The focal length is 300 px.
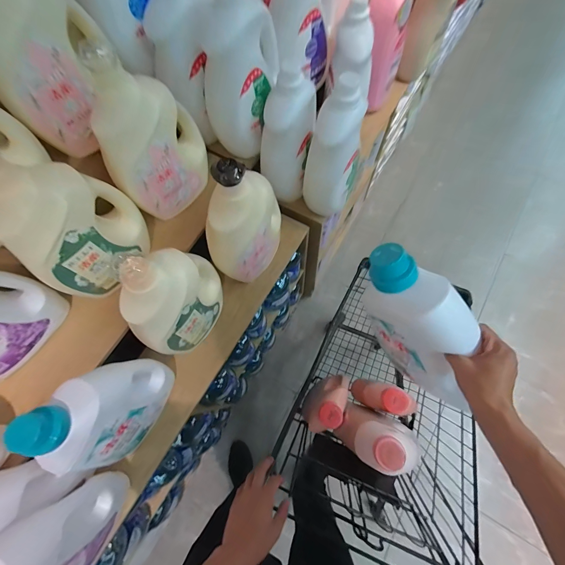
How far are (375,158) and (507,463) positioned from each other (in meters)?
1.22

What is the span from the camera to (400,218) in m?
1.67

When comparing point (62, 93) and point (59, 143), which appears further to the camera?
point (59, 143)

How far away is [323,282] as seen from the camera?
5.125 feet

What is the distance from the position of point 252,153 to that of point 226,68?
19.6 cm

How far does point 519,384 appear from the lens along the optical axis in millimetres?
1337

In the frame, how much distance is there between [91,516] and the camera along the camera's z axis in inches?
21.88

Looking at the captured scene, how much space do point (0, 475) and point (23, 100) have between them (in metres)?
0.65

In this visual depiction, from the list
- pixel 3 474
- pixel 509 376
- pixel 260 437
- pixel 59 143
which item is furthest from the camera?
pixel 260 437

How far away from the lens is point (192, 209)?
74.9cm

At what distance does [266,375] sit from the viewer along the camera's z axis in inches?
55.48

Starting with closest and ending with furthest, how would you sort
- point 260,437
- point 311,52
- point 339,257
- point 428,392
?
point 311,52 < point 428,392 < point 260,437 < point 339,257

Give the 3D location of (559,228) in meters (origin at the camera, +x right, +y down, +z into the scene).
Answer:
(1.486, -0.288, 1.586)

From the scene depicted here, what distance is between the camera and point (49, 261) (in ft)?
1.71

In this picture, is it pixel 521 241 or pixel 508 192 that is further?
pixel 508 192

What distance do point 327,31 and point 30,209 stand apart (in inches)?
34.22

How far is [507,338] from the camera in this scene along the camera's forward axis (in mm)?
1403

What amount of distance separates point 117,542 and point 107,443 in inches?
17.80

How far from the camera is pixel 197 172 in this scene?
2.452ft

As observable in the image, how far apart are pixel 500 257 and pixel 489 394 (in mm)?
1548

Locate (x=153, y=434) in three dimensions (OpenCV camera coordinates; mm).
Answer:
(-308, 363, 703)

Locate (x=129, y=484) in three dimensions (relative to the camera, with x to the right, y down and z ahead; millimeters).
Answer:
(-347, 457, 668)
